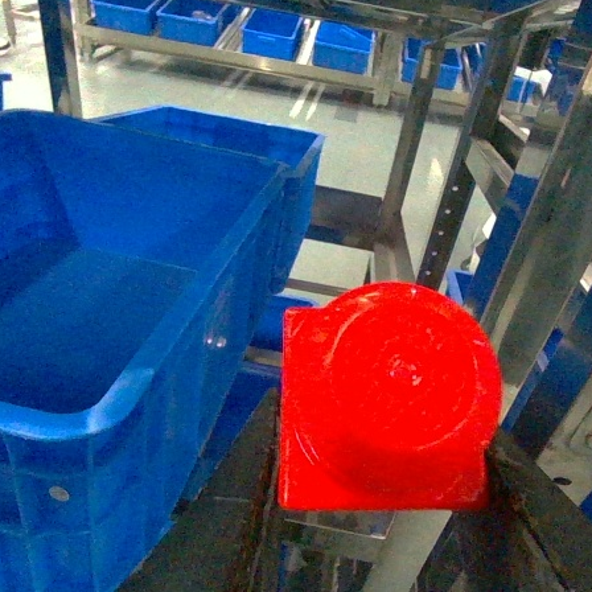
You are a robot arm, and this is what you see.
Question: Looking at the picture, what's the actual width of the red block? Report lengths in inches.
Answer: 1.2in

